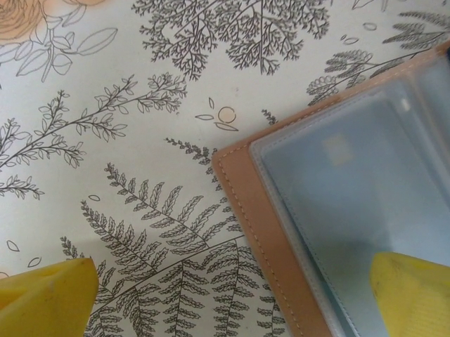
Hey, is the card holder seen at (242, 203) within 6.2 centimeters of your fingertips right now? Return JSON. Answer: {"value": true}
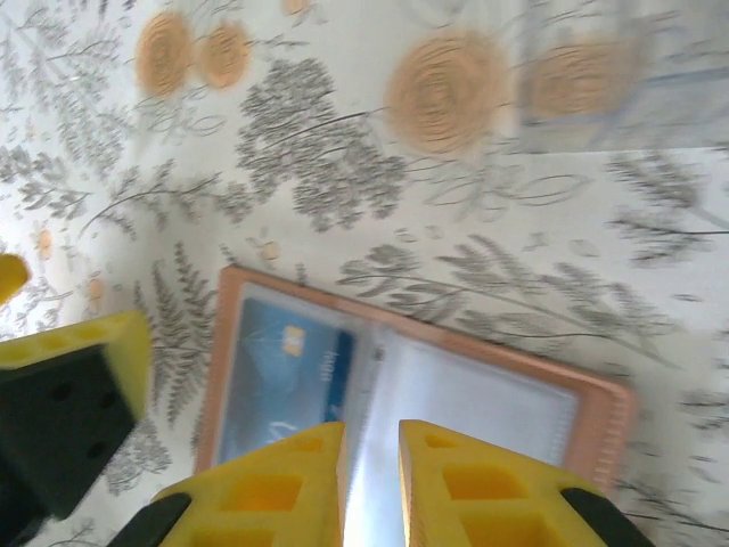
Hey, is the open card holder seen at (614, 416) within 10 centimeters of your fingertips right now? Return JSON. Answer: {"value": true}
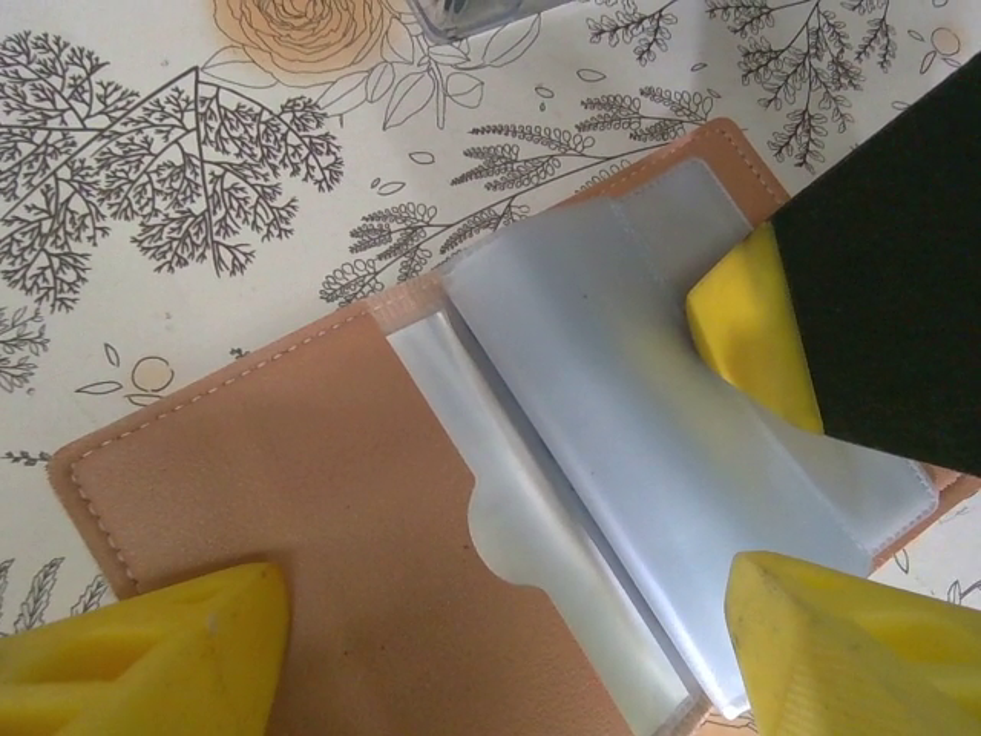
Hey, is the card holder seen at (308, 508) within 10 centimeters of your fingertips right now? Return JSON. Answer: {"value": true}
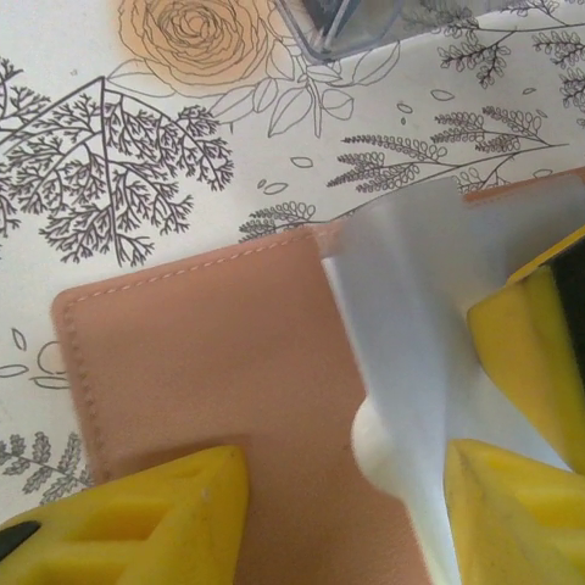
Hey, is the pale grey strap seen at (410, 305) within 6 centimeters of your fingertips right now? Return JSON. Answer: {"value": true}
